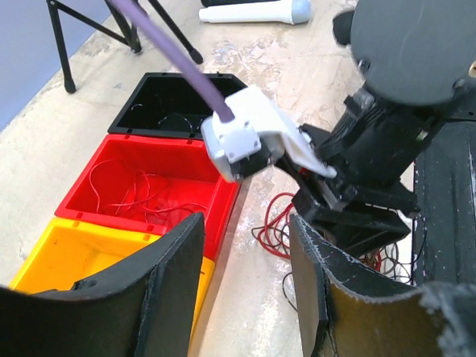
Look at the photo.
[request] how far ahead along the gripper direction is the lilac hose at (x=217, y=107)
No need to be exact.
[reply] 6 centimeters.
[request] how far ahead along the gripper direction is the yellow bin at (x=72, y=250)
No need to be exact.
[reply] 9 centimeters.
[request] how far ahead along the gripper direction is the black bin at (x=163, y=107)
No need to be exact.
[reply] 33 centimeters.
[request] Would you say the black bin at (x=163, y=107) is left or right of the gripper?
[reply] Left.
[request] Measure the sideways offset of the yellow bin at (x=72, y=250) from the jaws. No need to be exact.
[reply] Left by 21 centimeters.
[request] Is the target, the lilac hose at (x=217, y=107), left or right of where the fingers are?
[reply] Left.
